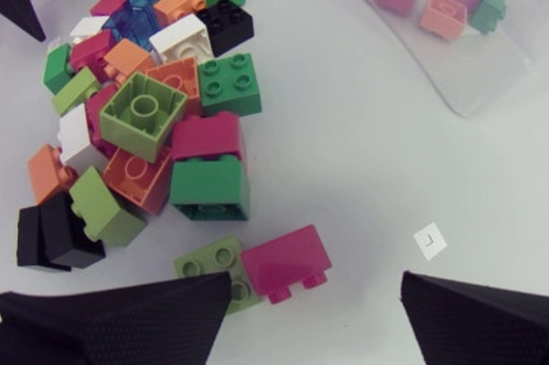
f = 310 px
Sweeping upward from the bottom border of the picture, would the green brick located at (143, 110) be reached after the magenta brick located at (285, 262)?
yes
If the picture were gradually cropped from its left side, which of the magenta brick located at (285, 262) or the green brick located at (143, 110) would survive longer?
the magenta brick
When shrinking the frame from the right edge only, which survives the crop longest, the green brick located at (143, 110) or the magenta brick located at (285, 262)?
the green brick
